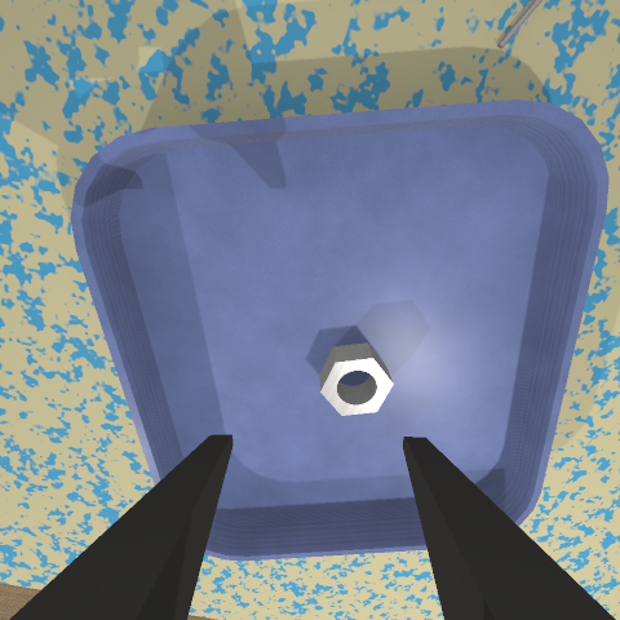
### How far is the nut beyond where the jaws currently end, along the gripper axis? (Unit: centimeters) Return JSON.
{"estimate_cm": 9.5}

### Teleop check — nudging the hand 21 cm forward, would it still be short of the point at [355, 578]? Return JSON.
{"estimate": false}

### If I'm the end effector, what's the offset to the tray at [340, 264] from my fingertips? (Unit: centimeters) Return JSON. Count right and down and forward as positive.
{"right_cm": 1.2, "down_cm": -3.6, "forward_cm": 10.3}

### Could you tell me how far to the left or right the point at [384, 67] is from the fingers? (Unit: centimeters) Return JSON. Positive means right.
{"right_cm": 3.2}

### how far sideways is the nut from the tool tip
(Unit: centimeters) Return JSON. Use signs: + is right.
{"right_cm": 2.7}

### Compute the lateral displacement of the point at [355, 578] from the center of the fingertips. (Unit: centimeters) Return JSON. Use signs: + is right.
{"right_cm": 3.3}

